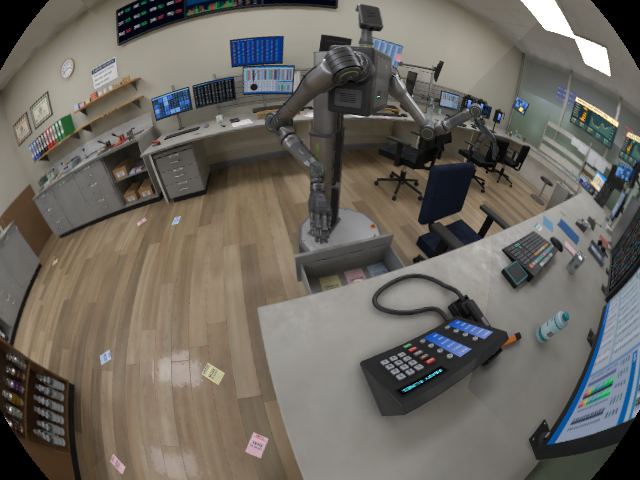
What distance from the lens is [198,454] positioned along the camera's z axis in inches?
24.23

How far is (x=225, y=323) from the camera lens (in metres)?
1.231

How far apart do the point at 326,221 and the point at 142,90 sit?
301.0 centimetres

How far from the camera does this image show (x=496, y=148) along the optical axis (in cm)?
85.4

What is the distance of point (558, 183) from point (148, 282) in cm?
564.2

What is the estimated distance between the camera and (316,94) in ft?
2.339

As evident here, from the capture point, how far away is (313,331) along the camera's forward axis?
498 mm

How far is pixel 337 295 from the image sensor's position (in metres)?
0.574

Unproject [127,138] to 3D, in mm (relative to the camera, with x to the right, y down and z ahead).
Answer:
(-2304, -1215, 1682)

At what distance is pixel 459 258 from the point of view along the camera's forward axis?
2.185 ft

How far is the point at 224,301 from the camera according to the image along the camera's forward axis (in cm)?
134.7

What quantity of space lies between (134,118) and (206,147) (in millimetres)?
1191

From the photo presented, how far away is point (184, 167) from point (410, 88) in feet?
9.524

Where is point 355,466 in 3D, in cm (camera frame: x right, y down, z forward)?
(7.1, 45.4, 26.3)

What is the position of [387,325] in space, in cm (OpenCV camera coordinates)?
(17.1, 21.7, 50.7)

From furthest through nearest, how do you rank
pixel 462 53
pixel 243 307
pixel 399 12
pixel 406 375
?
pixel 462 53, pixel 399 12, pixel 243 307, pixel 406 375

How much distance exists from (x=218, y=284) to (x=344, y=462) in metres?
1.416

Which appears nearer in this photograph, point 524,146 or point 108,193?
point 108,193

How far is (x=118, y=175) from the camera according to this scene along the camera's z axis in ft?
5.877

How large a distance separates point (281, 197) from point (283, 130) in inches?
54.53

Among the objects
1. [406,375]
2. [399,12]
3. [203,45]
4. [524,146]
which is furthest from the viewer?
[524,146]

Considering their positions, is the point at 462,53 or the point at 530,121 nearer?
the point at 462,53

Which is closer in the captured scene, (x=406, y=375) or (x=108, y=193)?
(x=406, y=375)
